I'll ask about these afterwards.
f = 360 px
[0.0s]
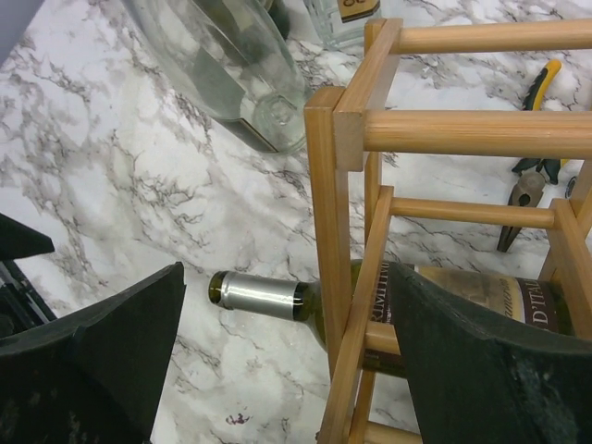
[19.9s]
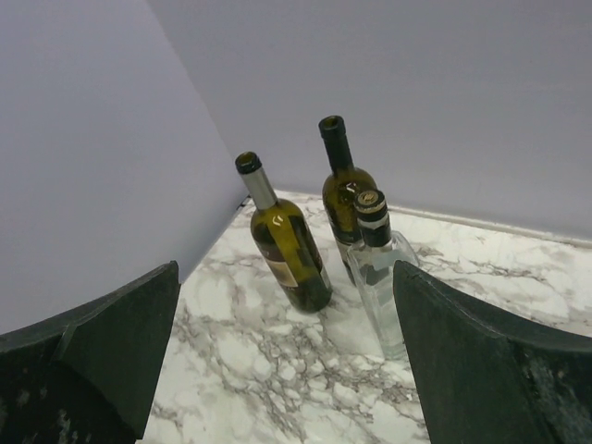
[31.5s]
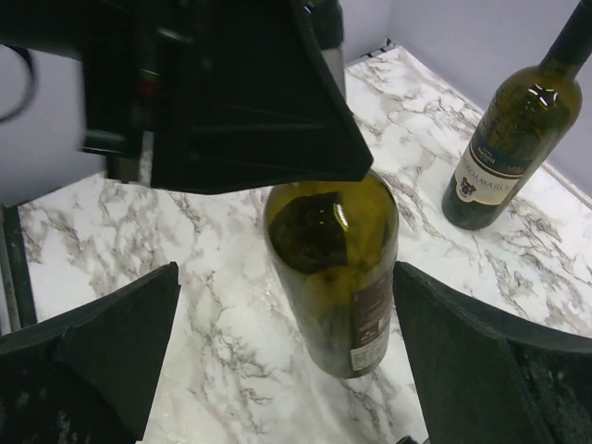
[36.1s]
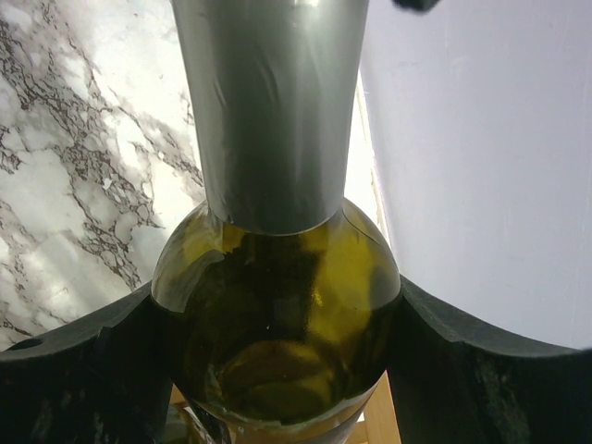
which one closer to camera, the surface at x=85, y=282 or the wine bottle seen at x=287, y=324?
the wine bottle seen at x=287, y=324
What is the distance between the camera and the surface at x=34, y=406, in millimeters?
approx. 58 mm
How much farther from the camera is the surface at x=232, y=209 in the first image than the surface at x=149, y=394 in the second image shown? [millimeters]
262 mm
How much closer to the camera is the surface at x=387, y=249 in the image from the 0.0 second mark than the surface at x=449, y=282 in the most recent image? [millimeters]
207 mm
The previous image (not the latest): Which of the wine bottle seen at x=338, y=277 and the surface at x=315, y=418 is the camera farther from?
the surface at x=315, y=418
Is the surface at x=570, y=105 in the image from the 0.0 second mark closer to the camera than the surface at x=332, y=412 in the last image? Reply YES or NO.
NO
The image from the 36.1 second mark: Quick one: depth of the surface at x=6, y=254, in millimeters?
approx. 237 mm
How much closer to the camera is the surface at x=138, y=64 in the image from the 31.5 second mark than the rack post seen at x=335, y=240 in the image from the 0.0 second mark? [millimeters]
47 mm
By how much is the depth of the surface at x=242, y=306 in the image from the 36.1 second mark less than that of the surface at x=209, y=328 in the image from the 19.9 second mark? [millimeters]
540 mm
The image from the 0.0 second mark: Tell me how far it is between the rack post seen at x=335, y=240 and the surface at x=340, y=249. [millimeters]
approx. 6 mm
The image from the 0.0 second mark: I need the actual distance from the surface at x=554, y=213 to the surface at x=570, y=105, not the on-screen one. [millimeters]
approx. 144 mm
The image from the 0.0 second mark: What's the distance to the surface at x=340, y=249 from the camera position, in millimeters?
approx. 136 mm
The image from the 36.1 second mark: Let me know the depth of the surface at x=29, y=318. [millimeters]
approx. 252 mm
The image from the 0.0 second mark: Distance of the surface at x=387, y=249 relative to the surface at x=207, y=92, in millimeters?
approx. 200 mm
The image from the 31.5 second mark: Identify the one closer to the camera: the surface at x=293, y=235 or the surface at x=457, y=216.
the surface at x=293, y=235
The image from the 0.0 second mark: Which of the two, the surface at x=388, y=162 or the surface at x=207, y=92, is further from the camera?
the surface at x=388, y=162
